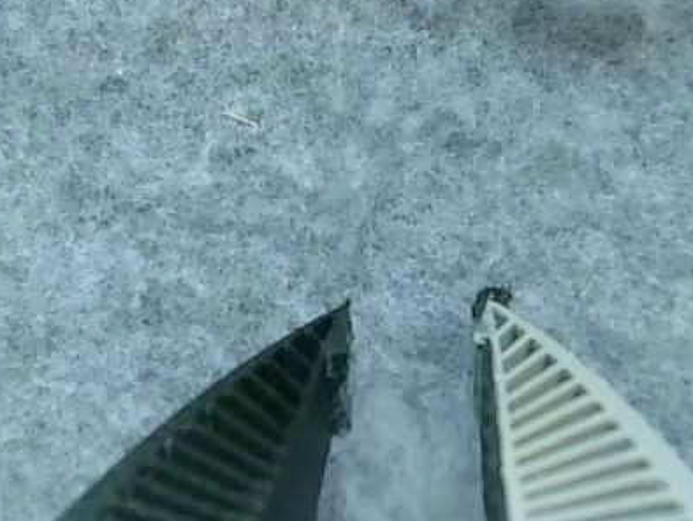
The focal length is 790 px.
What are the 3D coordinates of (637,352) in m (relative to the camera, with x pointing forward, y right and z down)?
(0.123, 0.045, 0.014)

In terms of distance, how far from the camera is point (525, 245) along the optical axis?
127 millimetres

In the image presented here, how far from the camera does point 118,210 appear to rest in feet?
0.481

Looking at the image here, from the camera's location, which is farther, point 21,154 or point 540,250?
point 21,154

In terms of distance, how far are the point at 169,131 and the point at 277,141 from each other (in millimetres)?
21

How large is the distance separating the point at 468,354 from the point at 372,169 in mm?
35

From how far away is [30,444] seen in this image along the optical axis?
15.3 cm

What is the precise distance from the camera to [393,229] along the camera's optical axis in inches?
5.24

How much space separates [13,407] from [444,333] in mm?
83

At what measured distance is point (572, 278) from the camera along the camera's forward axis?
0.125m

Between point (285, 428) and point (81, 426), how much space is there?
60mm

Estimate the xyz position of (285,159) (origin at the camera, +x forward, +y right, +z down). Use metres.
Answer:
(0.138, -0.011, -0.018)

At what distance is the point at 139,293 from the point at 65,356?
0.75 inches

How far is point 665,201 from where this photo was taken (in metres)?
0.121

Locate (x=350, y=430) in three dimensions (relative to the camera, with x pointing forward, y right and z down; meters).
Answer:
(0.137, 0.001, 0.029)

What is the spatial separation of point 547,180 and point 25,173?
96mm

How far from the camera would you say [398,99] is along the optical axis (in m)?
0.132

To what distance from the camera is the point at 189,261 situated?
5.64 inches

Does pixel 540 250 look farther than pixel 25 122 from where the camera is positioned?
No

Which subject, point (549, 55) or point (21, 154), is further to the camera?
point (21, 154)

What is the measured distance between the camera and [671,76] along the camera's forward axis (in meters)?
0.120
